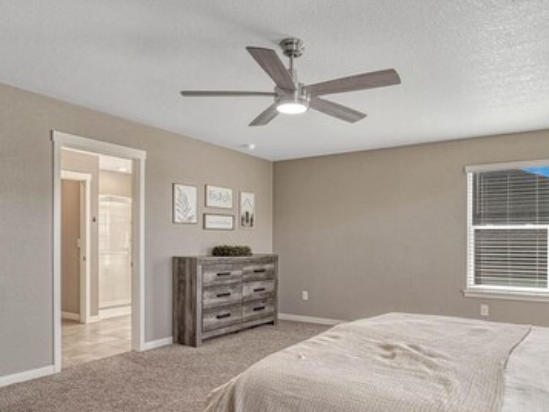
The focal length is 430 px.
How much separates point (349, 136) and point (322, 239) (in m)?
1.70

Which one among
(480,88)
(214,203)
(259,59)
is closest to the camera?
(259,59)

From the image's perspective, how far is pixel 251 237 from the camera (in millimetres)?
6276

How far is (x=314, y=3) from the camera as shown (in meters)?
2.35

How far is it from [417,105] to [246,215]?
3015mm

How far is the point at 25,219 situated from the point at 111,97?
1.28 metres

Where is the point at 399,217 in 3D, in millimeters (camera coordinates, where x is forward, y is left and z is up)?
(5503, -1633, -168)

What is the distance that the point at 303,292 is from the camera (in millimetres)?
6257

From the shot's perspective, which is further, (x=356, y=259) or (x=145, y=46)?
(x=356, y=259)

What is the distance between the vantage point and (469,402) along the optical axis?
1395 mm

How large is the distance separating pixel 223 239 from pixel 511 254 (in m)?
3.57

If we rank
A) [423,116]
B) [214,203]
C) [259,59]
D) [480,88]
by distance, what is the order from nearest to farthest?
[259,59], [480,88], [423,116], [214,203]

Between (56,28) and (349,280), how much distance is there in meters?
4.43

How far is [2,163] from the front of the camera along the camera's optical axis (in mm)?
3623

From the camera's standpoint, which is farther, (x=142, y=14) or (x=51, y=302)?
(x=51, y=302)

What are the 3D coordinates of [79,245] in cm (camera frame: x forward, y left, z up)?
(639, 284, -60)

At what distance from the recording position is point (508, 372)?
5.56 ft

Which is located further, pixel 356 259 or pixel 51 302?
pixel 356 259

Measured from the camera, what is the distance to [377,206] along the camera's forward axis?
224 inches

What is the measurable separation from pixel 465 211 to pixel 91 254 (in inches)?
203

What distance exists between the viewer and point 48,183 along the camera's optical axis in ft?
12.9

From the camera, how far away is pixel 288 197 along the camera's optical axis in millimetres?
6559

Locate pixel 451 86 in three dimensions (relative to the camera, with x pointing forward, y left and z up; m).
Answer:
(3.45, -1.42, 0.94)
